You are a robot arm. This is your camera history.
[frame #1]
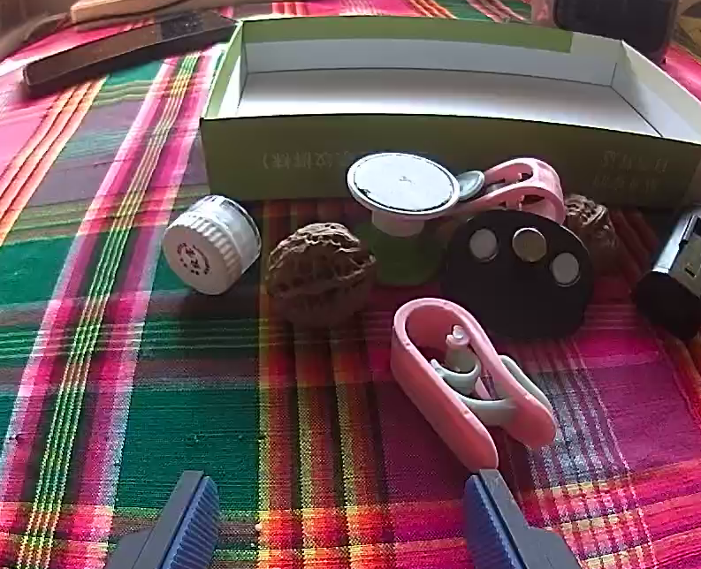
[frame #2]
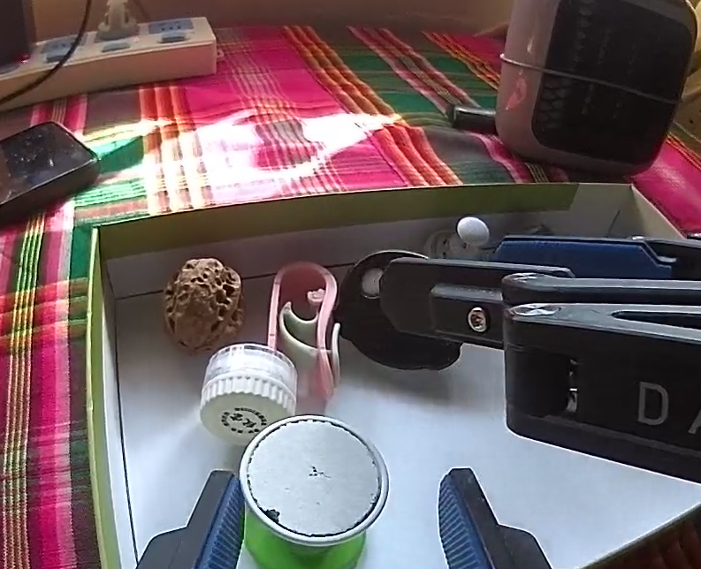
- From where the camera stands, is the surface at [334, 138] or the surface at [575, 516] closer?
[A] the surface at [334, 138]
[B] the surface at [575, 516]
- B
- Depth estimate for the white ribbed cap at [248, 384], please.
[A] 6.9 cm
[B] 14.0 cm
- B
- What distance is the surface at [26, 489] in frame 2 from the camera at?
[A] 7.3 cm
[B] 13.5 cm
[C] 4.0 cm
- B
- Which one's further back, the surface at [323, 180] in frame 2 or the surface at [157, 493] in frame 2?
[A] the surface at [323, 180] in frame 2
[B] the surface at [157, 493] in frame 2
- A
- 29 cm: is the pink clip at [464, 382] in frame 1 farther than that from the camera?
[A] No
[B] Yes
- A
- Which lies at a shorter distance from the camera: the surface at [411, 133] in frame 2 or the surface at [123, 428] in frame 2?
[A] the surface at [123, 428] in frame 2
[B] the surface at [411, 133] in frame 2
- A
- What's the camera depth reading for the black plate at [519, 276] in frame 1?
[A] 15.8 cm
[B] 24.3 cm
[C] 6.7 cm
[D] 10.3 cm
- A
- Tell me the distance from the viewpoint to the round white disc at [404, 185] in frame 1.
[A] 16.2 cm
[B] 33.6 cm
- A
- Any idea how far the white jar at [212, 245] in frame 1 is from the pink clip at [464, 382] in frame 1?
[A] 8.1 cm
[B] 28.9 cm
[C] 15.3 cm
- A
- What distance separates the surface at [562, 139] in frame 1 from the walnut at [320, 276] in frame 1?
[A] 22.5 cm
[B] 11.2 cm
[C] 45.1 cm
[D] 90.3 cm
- B
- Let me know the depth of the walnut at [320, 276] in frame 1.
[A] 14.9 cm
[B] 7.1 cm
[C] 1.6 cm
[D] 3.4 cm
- A
